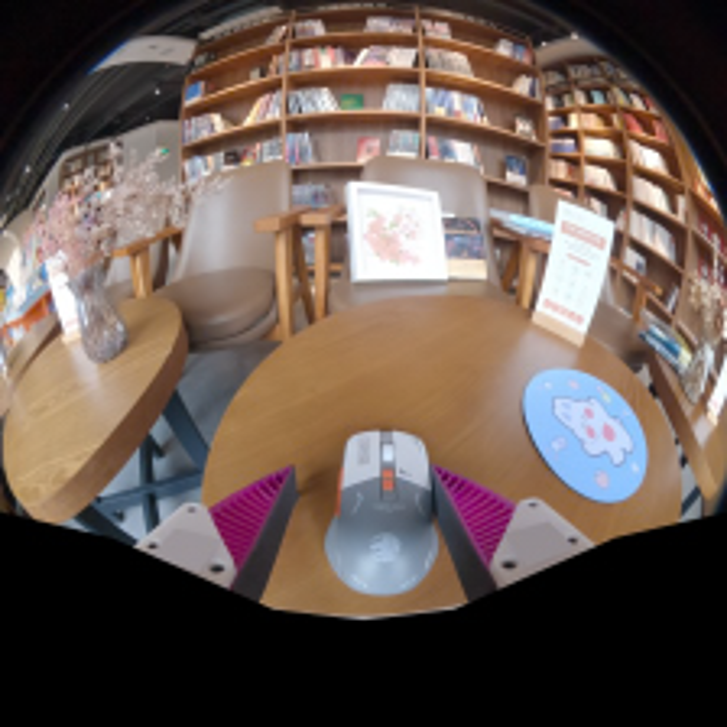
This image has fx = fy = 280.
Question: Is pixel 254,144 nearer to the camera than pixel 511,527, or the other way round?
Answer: pixel 511,527

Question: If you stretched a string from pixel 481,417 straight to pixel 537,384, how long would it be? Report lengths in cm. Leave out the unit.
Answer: 9.9

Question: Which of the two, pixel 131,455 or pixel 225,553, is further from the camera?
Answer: pixel 131,455

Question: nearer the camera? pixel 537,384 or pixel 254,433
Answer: pixel 254,433

